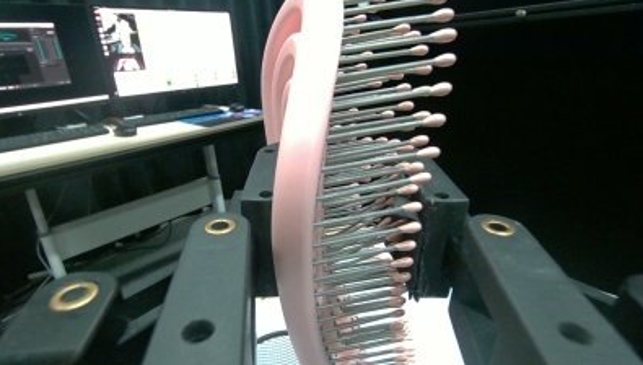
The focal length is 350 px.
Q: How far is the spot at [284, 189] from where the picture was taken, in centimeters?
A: The camera depth at the spot at [284, 189] is 7.5 centimeters.
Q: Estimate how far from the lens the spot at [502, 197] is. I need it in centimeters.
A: The camera depth at the spot at [502, 197] is 114.9 centimeters.
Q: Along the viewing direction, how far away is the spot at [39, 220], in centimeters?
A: The spot at [39, 220] has a depth from the camera of 128.4 centimeters.
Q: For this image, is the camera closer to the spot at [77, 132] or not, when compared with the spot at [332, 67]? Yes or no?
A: No
